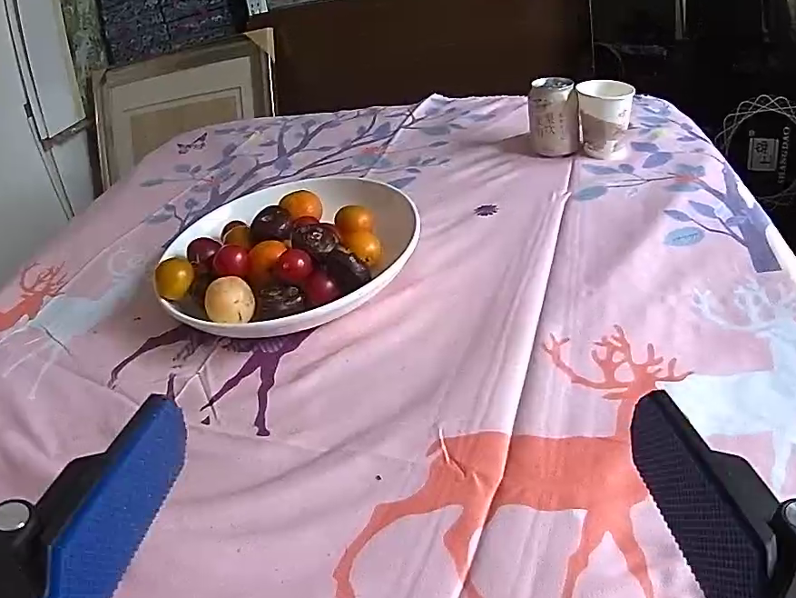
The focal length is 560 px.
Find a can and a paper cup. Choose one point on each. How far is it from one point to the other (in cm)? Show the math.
Can: at (550, 95), depth ≈ 65.1 cm
Paper cup: at (605, 104), depth ≈ 61.8 cm
Offset in the image plane ≈ 6.2 cm
Depth offset = 65.1 − 61.8 = 3.3 cm
Distance = √(offset in the image plane² + depth offset²) = √(6.2² + 3.3²) = 7.0 cm
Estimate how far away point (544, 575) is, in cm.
23.8
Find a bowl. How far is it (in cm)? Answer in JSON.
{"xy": [394, 210], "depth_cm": 55.6}
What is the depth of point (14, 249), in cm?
135.1
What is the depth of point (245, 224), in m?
0.587
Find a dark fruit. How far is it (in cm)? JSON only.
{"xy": [293, 264], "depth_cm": 45.3}
